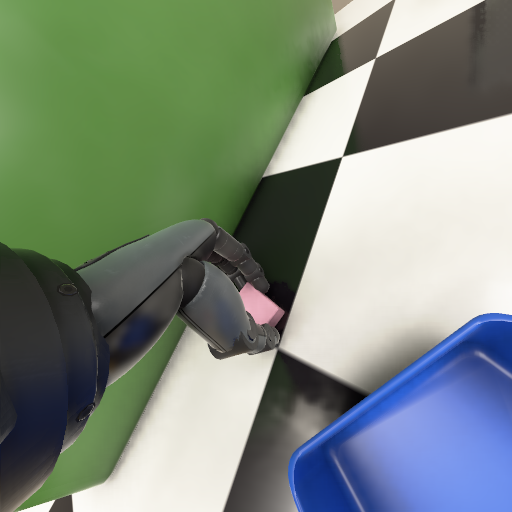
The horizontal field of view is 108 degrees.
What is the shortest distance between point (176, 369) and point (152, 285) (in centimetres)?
19.6

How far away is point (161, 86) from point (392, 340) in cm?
29.9

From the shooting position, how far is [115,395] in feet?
0.59

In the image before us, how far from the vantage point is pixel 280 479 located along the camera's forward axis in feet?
0.38

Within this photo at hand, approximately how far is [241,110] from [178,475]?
1.341 ft

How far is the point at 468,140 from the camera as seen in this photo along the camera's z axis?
154mm

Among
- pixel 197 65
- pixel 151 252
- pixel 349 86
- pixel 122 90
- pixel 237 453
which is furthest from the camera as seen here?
pixel 349 86

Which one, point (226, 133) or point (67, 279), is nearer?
point (67, 279)

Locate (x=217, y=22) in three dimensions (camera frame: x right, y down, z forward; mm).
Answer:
(-47, -286, 225)

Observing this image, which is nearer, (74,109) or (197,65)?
(74,109)

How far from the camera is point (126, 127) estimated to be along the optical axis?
16.8 cm

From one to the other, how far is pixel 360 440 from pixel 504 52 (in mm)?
356

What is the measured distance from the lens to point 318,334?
5.68 inches

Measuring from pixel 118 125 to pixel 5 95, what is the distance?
0.06 metres

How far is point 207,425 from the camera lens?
0.16 m

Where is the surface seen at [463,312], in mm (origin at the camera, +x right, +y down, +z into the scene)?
(121, 33, 107)

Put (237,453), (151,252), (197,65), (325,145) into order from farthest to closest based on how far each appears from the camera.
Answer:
1. (325,145)
2. (197,65)
3. (237,453)
4. (151,252)

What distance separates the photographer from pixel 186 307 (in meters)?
0.08

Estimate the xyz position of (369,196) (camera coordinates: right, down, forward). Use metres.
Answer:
(0.112, -0.058, 0.180)

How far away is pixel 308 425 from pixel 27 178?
0.26 meters

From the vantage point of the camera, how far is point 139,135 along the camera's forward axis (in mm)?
176

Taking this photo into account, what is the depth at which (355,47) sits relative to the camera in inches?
14.43

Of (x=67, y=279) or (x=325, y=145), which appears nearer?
(x=67, y=279)
